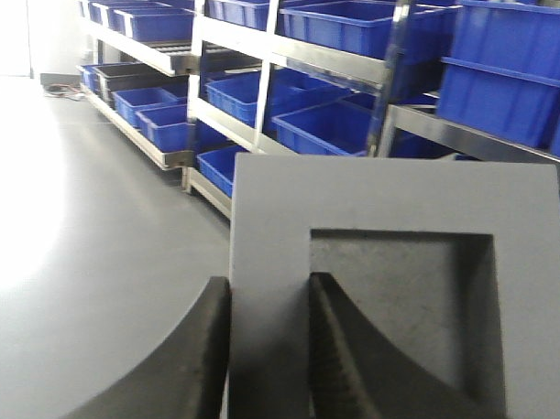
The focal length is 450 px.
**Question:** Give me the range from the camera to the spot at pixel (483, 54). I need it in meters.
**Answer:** Approximately 1.161 meters.

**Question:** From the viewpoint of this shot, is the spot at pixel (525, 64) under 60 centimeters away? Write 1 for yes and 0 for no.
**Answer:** 0

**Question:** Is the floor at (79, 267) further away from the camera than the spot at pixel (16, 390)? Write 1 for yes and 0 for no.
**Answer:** 1

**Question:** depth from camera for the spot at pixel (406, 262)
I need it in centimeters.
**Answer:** Depth: 13.7 centimeters.

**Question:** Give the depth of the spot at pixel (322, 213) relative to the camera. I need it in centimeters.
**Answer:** Roughly 12.3 centimeters.

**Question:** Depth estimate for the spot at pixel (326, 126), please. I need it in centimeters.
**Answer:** I'd say 198.6 centimeters.

